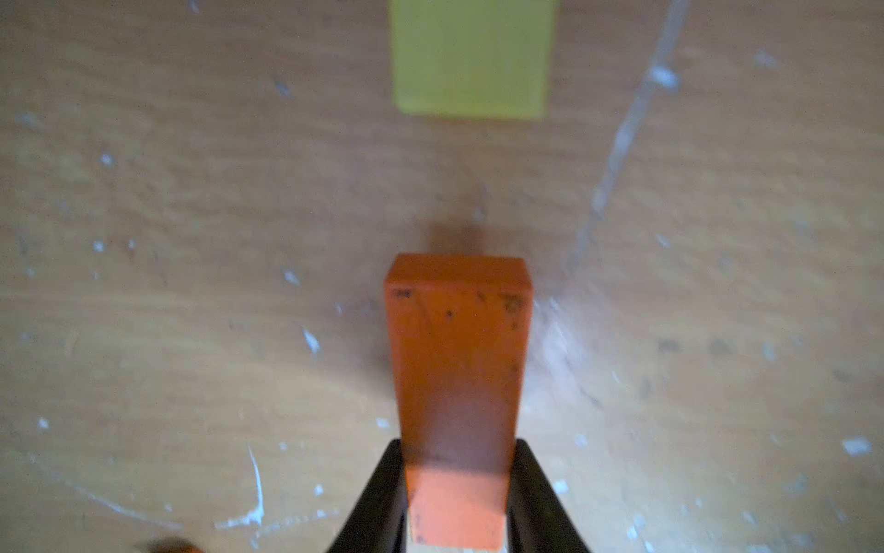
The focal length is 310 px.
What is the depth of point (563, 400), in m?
0.10
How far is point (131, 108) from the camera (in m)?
0.07
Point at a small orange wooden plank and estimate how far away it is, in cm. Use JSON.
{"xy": [458, 300], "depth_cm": 6.2}
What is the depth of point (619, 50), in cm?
6.5
